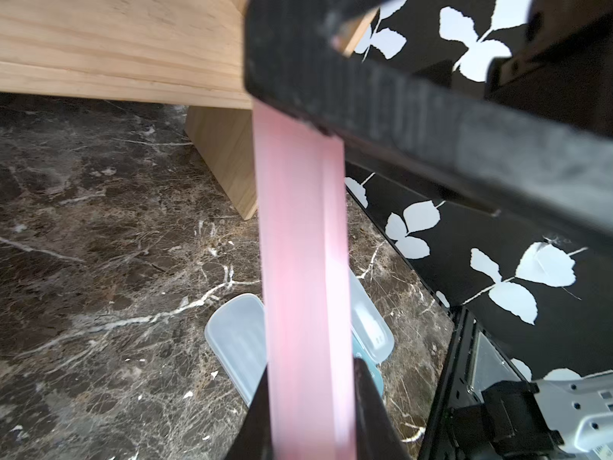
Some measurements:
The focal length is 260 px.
Q: Check: the spot at pixel (583, 323) nearer than 40 cm to camera?
A: No.
Q: Check: the spot at pixel (107, 281) nearer than 10 cm to camera?
A: No.
Q: Check: the spot at pixel (85, 194) nearer than 10 cm to camera?
A: No.
Q: Check: the spot at pixel (220, 150) nearer than 30 cm to camera?
A: No.
